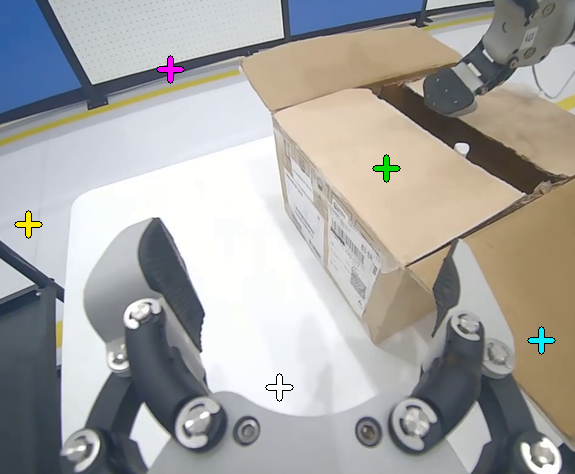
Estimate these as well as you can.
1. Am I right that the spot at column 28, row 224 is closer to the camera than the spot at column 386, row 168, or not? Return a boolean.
false
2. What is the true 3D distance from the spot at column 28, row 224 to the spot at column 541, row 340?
178.4 cm
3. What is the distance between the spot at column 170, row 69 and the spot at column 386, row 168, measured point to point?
239.2 cm
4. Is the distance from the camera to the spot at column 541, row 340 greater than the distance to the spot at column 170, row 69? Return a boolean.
false
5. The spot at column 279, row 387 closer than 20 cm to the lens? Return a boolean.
false
